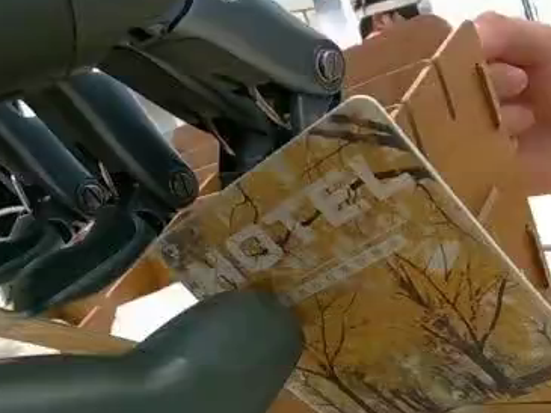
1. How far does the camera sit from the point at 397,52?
0.271 meters
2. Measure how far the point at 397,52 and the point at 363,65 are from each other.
0.017 meters
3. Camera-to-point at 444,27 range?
0.261 meters
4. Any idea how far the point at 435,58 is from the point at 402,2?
1.920 meters
